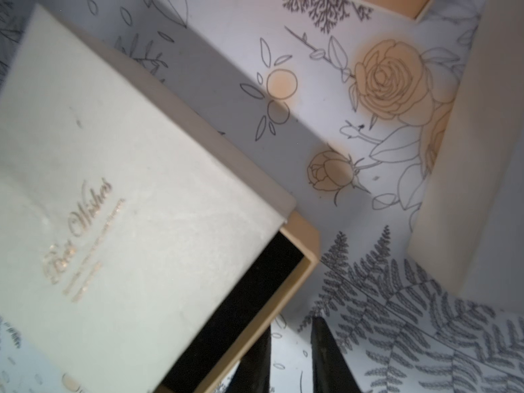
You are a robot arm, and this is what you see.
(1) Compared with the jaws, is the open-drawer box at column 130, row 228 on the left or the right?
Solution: Left, no doubt.
